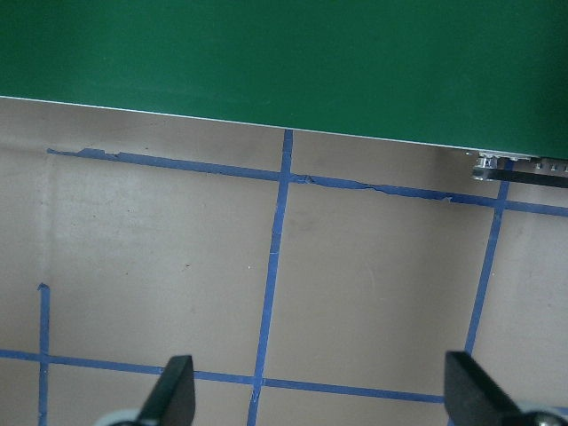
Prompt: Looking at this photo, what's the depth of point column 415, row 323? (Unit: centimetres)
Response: 47.2

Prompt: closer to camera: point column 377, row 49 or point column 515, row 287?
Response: point column 377, row 49

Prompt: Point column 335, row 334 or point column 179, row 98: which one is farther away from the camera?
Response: point column 335, row 334

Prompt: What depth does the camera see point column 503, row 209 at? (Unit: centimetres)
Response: 45.1

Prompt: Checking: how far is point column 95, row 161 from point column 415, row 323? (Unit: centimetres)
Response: 39.5

